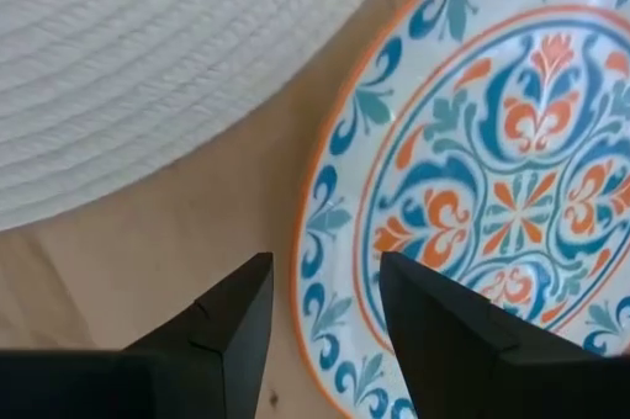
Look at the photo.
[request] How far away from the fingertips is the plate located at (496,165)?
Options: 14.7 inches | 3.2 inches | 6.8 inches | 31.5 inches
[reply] 3.2 inches
